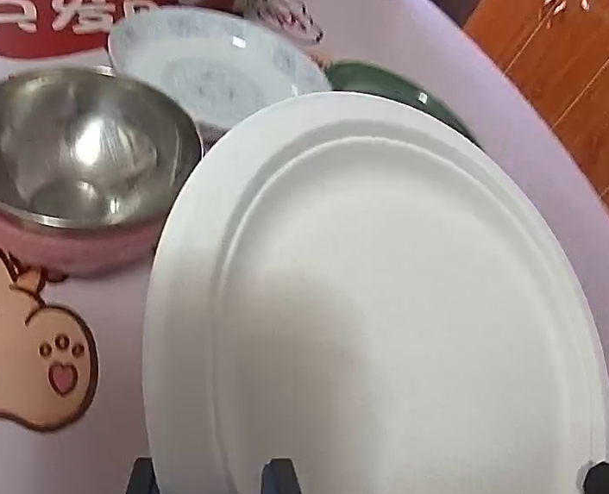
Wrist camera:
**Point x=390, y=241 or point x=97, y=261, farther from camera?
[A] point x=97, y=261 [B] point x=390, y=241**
[A] point x=97, y=261

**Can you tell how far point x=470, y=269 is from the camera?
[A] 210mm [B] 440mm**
[A] 210mm

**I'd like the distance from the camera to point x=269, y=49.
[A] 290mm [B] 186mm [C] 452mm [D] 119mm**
[C] 452mm

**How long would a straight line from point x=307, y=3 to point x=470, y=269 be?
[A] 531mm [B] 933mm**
[A] 531mm

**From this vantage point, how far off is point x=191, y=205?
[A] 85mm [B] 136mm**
[B] 136mm

